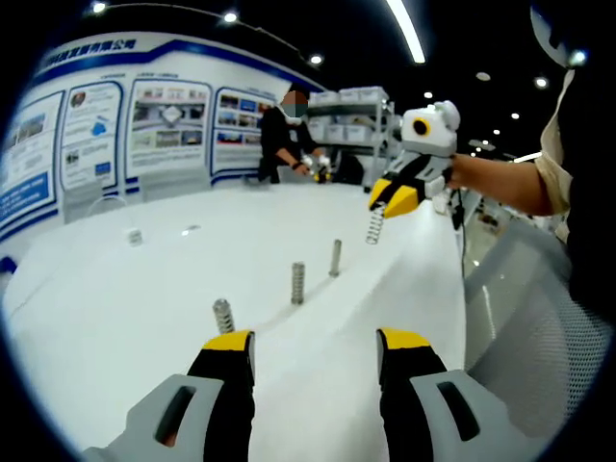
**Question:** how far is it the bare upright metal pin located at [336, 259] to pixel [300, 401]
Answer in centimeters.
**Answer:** 21

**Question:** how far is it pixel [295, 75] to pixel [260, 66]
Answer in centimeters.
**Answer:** 74

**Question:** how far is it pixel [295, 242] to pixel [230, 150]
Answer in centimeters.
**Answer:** 221

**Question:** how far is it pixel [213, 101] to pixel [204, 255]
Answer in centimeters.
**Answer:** 226

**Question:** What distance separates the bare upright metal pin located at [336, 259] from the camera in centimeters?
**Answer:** 31

